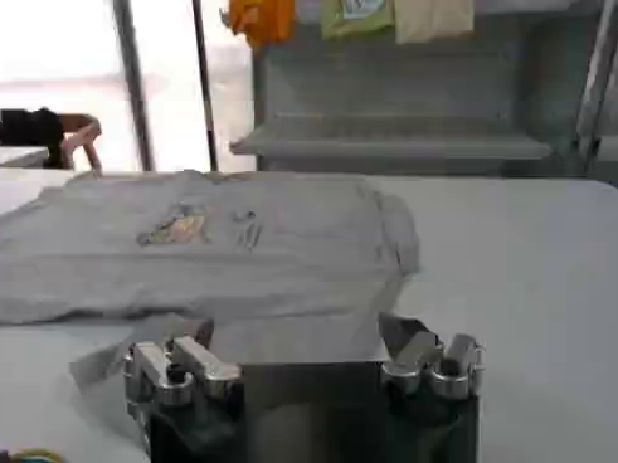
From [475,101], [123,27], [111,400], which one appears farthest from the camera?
[123,27]

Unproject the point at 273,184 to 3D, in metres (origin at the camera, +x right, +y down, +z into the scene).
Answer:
(-0.056, -0.074, 0.646)

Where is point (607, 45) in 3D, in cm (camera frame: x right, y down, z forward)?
(65.3, -40.7, 93.2)

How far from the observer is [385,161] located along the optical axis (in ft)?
4.88

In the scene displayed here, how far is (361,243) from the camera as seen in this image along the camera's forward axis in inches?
18.02

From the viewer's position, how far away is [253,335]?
31.4 cm

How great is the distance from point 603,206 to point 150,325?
1.836ft

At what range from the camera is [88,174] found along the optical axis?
2.454ft

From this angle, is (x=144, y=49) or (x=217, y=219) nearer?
(x=217, y=219)

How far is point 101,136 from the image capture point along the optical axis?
6.803 ft

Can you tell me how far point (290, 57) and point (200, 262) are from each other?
4.135ft

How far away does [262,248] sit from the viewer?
0.45 meters

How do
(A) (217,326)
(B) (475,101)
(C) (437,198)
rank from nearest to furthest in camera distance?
(A) (217,326), (C) (437,198), (B) (475,101)

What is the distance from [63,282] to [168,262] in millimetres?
101

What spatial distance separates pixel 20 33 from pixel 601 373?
2537 millimetres

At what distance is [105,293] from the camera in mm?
366

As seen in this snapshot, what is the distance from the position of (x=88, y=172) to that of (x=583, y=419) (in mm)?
795

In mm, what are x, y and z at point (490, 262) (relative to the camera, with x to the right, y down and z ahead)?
(182, 31, 421)

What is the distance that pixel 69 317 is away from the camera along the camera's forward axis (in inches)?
13.41

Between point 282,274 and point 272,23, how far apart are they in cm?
92.2

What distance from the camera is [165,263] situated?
41.9 centimetres

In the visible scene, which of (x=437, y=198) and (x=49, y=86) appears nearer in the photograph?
(x=437, y=198)

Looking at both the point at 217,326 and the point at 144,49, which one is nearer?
the point at 217,326
